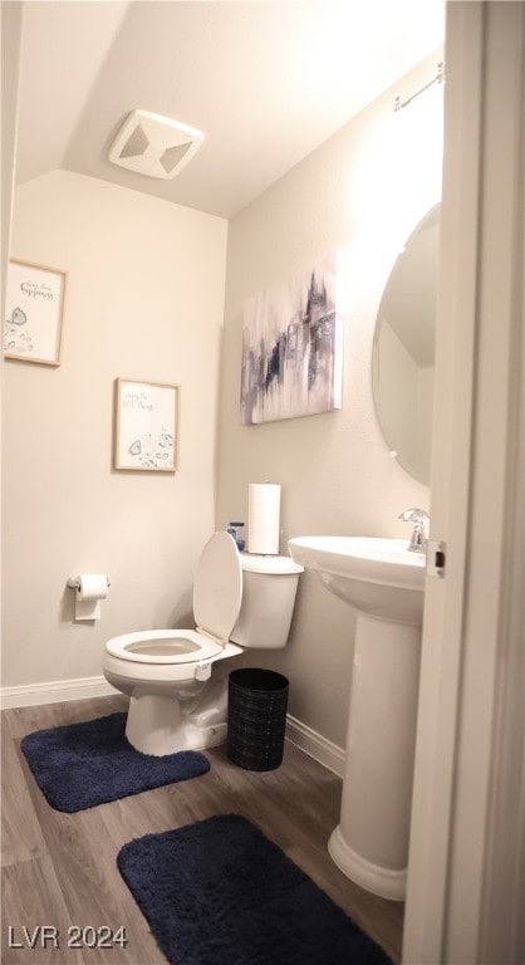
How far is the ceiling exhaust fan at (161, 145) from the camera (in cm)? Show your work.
Opposite edges: (117, 131), (192, 159)
True span ~ 32.2 cm
Span in the image = sqrt((192 - 117)**2 + (159 - 131)**2) = 80 px
Focal length ~ 520 px
Distance = focal length * true span / span in the image = 520 * 32.2 / 80 = 209.3 cm
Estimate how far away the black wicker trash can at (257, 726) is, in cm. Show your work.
Opposite edges: (259, 668), (255, 772)
True span ~ 37.0 cm
Span in the image = sqrt((259 - 255)**2 + (772 - 668)**2) = 104 px
Distance = focal length * true span / span in the image = 520 * 37.0 / 104 = 185.0 cm
